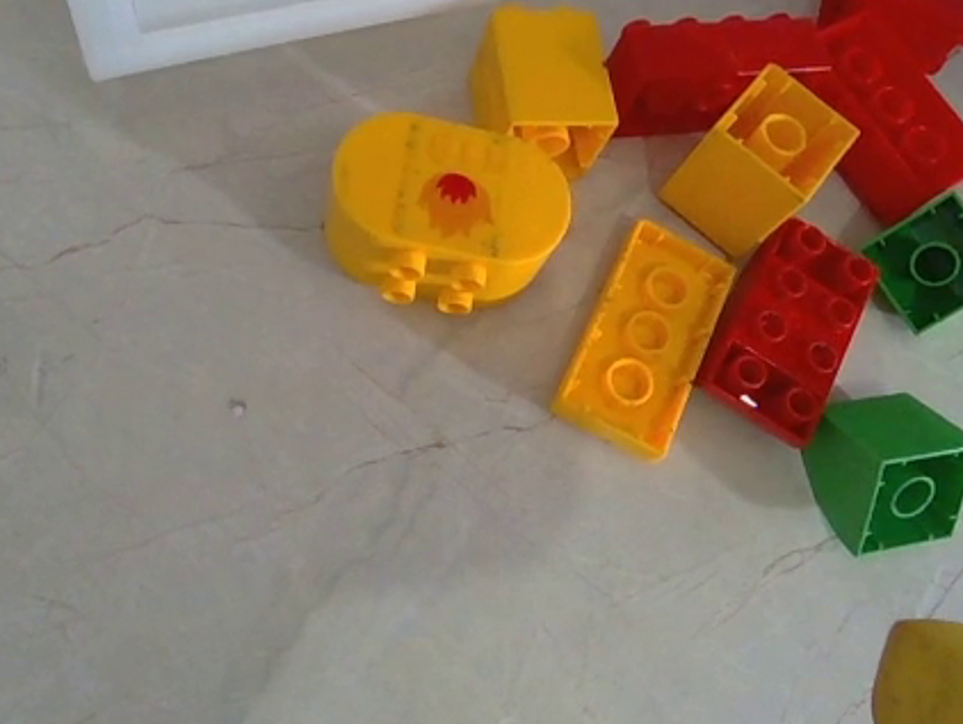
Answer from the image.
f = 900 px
(1) Depth estimate for the green cube at column 891, row 467, please. Answer in inches. Format: JSON
Solution: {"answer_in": 9.1}
(2) Depth estimate for the yellow brick at column 779, row 142, please. Answer in inches. Format: JSON
Solution: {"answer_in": 9.9}
(3) how long is the yellow brick at column 779, row 142 actually, not in the image
Answer in inches. Format: JSON
Solution: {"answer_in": 1.9}
(4) Any idea how wide the yellow brick at column 779, row 142 is (inches)? Format: JSON
Solution: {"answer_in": 1.2}
